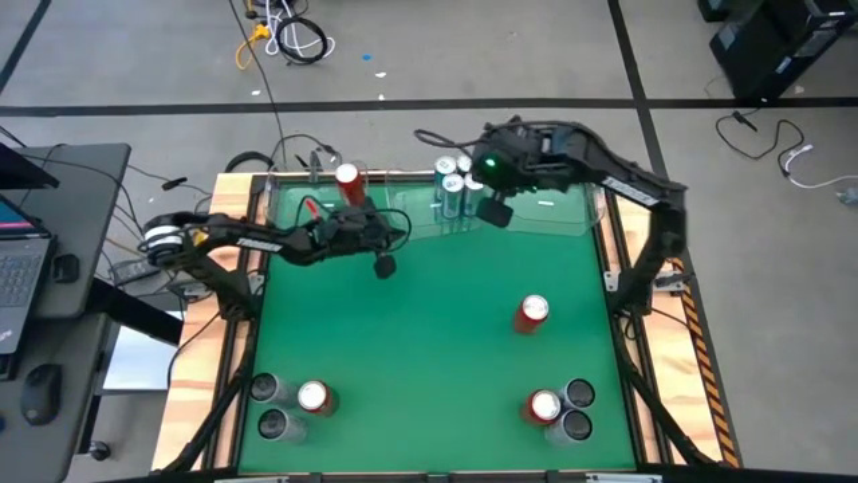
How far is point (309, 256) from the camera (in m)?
0.849
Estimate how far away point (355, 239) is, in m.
0.916
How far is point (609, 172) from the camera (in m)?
0.593
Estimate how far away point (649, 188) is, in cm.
61.2
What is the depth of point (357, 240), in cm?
91.7
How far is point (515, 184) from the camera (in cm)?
69.5
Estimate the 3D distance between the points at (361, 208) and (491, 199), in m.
0.357
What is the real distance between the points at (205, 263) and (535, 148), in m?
0.615
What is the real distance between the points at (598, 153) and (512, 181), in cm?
14.6
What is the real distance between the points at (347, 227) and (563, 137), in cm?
43.7
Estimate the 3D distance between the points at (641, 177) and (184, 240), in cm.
72.1
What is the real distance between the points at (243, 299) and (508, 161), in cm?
63.7
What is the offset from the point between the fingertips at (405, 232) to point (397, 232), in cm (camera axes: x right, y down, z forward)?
-1.8, 0.0, -1.8
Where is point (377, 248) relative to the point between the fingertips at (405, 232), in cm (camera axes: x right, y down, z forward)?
-6.0, 3.7, -6.6
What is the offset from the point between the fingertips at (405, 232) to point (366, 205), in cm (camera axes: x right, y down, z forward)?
-8.5, -6.0, -5.8
